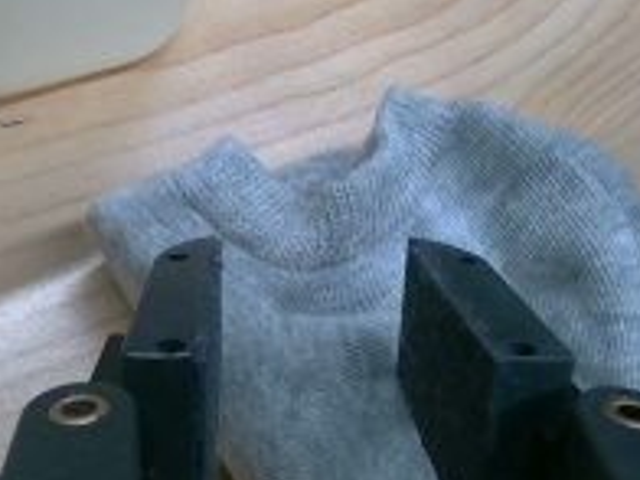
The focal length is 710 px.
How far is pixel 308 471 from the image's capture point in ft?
0.515

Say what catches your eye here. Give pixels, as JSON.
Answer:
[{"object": "sock", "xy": [465, 223]}]

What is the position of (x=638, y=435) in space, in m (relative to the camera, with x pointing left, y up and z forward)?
(-0.029, -0.018, 0.069)

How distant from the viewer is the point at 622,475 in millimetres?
64

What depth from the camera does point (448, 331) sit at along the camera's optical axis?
0.090 m

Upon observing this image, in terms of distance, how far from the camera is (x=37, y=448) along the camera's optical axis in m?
0.063

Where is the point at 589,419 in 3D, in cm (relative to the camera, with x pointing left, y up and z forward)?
(-2.6, -1.7, 7.1)

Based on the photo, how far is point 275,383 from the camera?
16.4 cm

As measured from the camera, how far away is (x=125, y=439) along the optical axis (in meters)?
0.065

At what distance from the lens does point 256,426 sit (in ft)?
0.519

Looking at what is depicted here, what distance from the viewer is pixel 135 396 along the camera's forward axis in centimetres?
7.5

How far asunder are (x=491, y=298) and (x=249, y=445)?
0.276ft
